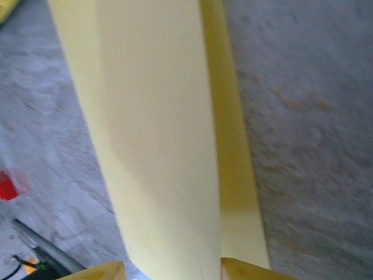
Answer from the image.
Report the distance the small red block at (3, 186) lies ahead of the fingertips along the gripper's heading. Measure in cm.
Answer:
30.4
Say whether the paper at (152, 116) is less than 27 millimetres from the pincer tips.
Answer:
nope
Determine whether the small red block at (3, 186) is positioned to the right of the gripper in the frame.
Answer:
nope
